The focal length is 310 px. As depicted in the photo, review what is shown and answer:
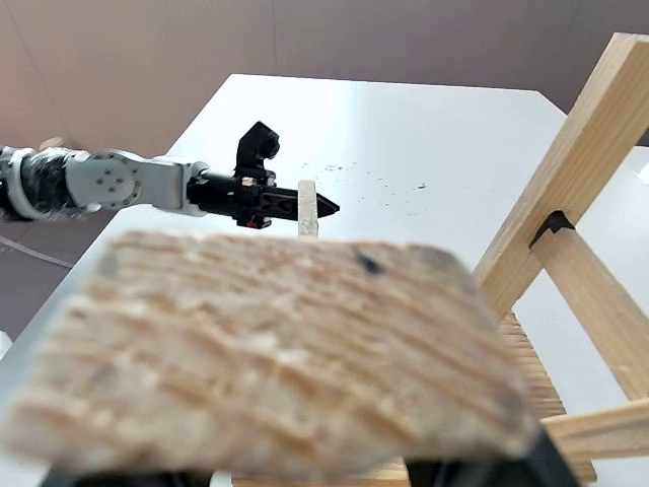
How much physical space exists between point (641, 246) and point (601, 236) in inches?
1.67

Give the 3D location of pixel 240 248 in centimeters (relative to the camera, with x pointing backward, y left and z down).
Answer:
(-7.2, 1.8, -0.3)

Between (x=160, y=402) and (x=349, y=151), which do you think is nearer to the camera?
(x=160, y=402)

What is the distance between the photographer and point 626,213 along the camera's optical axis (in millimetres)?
397

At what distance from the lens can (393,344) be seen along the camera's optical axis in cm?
6.0

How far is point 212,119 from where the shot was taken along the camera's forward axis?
573 mm

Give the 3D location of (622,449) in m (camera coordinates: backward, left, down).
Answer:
(-0.110, -0.112, 0.069)

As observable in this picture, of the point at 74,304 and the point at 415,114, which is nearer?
the point at 74,304

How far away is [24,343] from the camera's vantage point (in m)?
0.262

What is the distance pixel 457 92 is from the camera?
683 mm

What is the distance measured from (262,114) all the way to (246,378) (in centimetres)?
62.5

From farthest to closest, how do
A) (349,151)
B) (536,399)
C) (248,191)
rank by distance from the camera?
1. (349,151)
2. (248,191)
3. (536,399)

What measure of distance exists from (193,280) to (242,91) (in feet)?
2.367

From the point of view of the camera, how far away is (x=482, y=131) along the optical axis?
55.2 centimetres

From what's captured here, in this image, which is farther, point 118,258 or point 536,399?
point 536,399

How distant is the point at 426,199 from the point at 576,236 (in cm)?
28.0

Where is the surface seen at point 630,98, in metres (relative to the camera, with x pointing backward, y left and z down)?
(-0.124, -0.128, -0.067)

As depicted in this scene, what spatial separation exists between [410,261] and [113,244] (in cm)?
6.8

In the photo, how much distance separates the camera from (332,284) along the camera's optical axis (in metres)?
0.067

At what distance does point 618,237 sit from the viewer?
36.4cm

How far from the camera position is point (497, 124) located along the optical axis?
0.573 m

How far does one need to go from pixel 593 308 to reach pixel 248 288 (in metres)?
0.141

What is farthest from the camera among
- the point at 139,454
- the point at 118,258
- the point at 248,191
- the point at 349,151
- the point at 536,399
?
the point at 349,151
